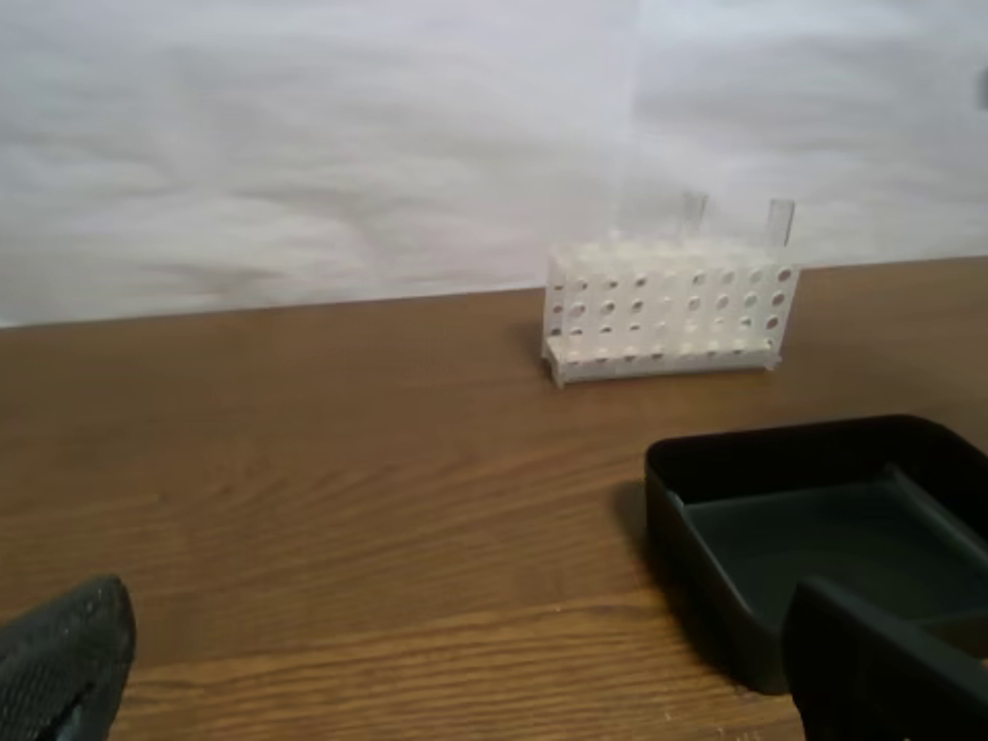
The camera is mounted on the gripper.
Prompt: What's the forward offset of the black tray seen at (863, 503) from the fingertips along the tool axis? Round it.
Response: 0.24 m

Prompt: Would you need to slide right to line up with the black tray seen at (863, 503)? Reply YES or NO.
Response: YES

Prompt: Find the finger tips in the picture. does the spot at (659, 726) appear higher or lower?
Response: lower

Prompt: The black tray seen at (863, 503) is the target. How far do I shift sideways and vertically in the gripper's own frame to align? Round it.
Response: right: 0.23 m, then down: 0.16 m

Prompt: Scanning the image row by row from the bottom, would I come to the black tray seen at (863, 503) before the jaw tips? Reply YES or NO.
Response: NO

